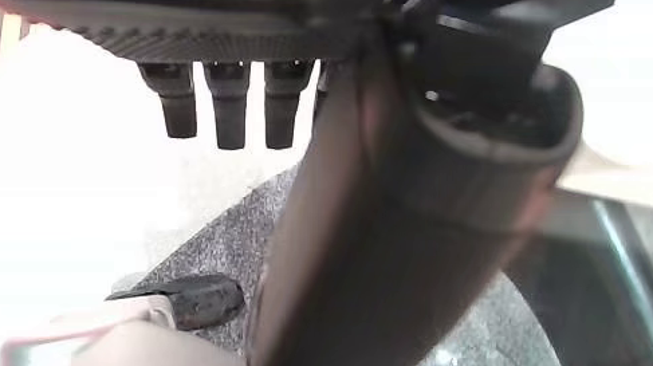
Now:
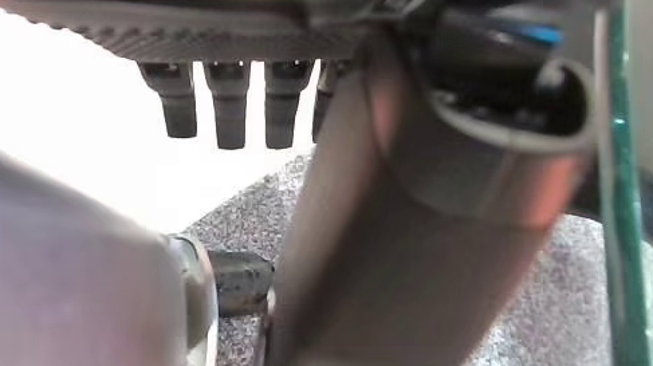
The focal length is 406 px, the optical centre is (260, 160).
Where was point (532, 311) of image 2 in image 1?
hidden
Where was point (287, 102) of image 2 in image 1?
on the gripper
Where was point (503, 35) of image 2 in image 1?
moved
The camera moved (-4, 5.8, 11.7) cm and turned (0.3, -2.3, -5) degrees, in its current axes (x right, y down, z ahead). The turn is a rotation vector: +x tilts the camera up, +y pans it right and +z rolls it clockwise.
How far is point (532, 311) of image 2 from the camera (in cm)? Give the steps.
In image 1: hidden, so can't triangulate
Estimated depth ≈ 49.5 cm
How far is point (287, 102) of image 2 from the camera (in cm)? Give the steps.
In image 1: it moves with the camera, so can't triangulate
Estimated depth ≈ 16.6 cm
